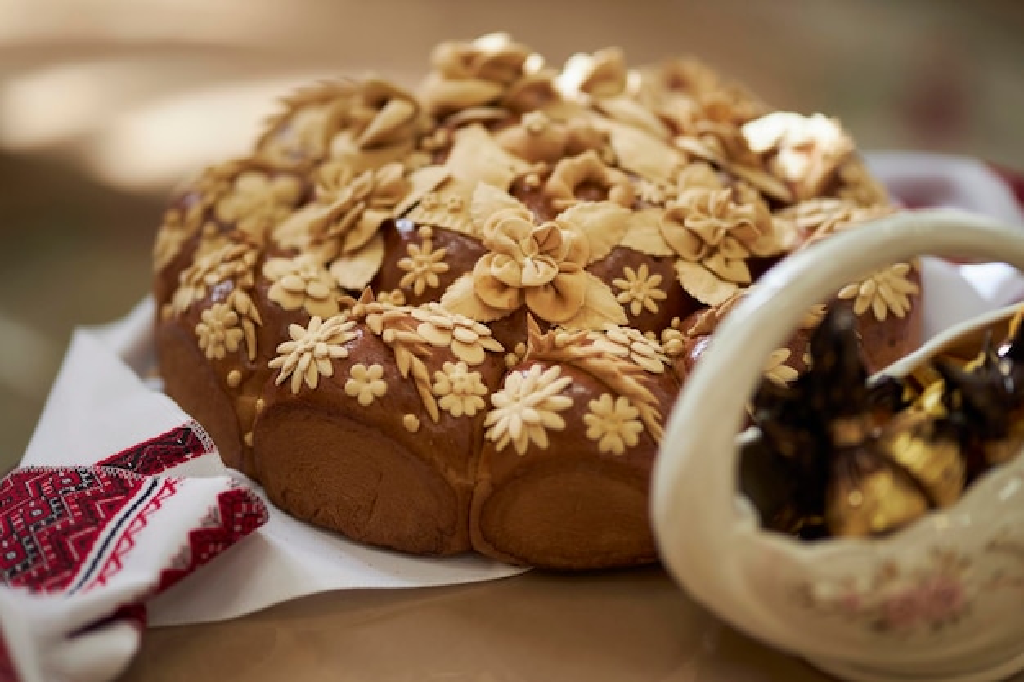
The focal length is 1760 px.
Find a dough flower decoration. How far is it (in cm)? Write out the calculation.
Location: (540, 262)
Edge pixels: (449, 287), (620, 239)
Size in the image = √((620 − 449)² + (287 − 239)²) = 178 px
True size ≈ 6.5 cm
Distance = focal length × true size / size in the image = 1760 × 6.5 / 178 = 64.3 cm
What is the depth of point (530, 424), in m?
0.599
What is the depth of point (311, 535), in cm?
64.1
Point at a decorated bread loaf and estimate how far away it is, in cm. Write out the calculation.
Location: (494, 290)
Edge pixels: (167, 375), (880, 192)
Size in the image = √((880 − 167)² + (375 − 192)²) = 736 px
True size ≈ 27.7 cm
Distance = focal length × true size / size in the image = 1760 × 27.7 / 736 = 66.2 cm
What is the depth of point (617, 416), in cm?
59.8
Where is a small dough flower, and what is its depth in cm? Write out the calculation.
Location: (527, 408)
Edge pixels: (494, 445), (560, 367)
Size in the image = √((560 − 494)² + (445 − 367)²) = 102 px
True size ≈ 3.5 cm
Distance = focal length × true size / size in the image = 1760 × 3.5 / 102 = 60.4 cm
